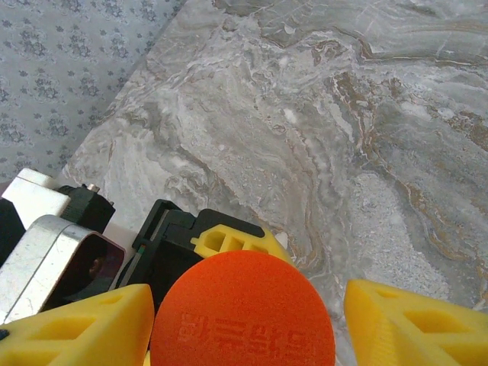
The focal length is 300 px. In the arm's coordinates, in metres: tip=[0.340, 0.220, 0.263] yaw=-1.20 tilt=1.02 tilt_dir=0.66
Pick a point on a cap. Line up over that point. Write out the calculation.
Cap: at (242, 313)
Spot straight below the gripper: (248, 296)
Gap right in the picture: about 0.005 m (measured in the arm's xy plane; from this camera angle, the point appears left of the landing spot)
Gap up in the picture: about -0.007 m
Picture right, in the arm's axes = (cos(yaw), sin(yaw)) = (cos(-1.20), sin(-1.20)) = (0.362, -0.932)
Picture up, in the arm's axes = (-sin(yaw), cos(yaw)) = (0.932, 0.362)
Move = gap right * picture right + gap up * picture up = 0.005 * (0.362, -0.932) + (-0.007) * (0.932, 0.362) = (-0.005, -0.007) m
Goal = tip + move = (0.340, 0.220) + (-0.005, -0.007) = (0.335, 0.213) m
Distance to move = sqrt((-0.005)^2 + (-0.007)^2) = 0.009 m
Lined up to begin with (within 0.02 m)? 0.009 < 0.02, so yes
